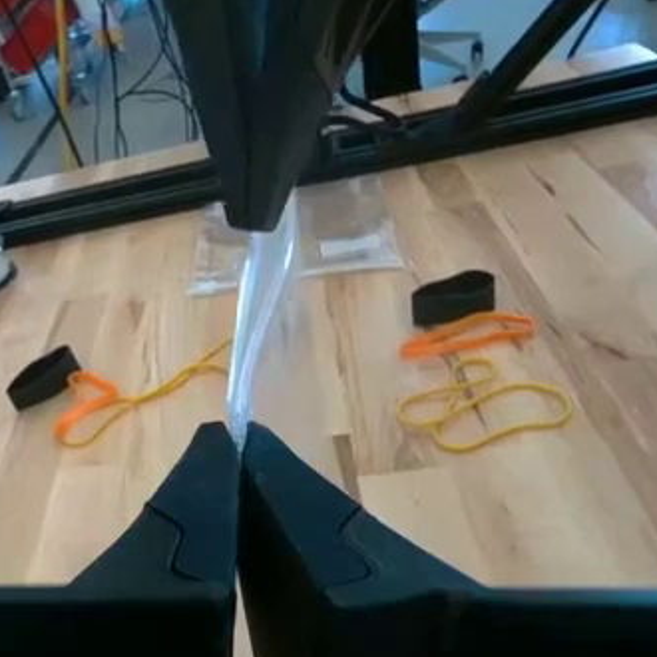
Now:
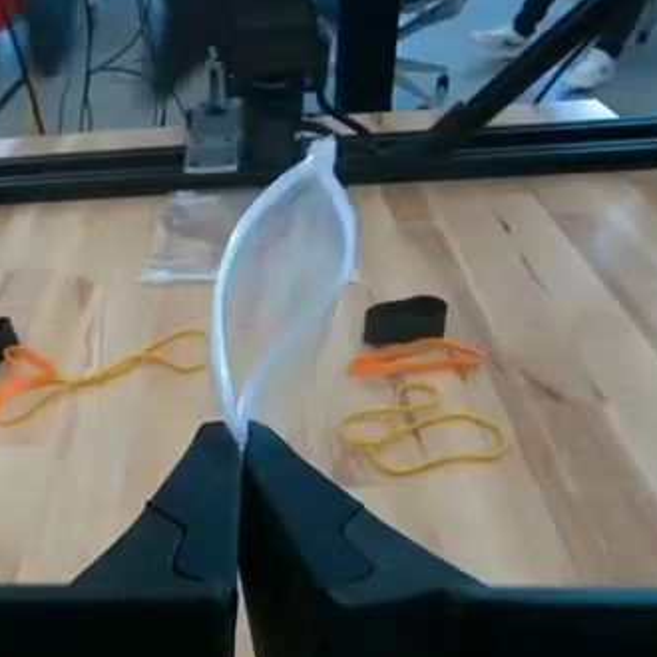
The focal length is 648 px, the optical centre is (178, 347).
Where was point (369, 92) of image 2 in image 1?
[396, 74]
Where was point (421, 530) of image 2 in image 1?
[490, 504]
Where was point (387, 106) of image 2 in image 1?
[416, 85]
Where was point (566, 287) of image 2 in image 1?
[619, 242]
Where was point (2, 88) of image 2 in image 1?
[38, 127]
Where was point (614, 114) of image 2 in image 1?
[655, 55]
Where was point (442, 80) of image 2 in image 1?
[476, 47]
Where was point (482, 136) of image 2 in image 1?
[514, 101]
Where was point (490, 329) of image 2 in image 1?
[543, 295]
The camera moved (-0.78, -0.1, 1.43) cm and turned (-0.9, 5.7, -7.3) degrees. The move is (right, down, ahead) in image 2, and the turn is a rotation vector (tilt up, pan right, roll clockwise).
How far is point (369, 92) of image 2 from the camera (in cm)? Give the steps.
In image 1: (396, 74)
Lens distortion: small
With the camera's turn undone = (396, 74) rotated by (0.9, -5.7, 7.3) degrees = (360, 96)
Disparity in x = 360 − 369 = -9 px, too small to triangulate
Depth ≈ 92.7 cm
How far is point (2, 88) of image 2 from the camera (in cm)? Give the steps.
In image 1: (38, 127)
Lens distortion: small
With the camera's turn undone = (38, 127) rotated by (0.9, -5.7, 7.3) degrees = (-1, 89)
Disparity in x = -1 − 2 = -3 px, too small to triangulate
Depth ≈ 369.3 cm
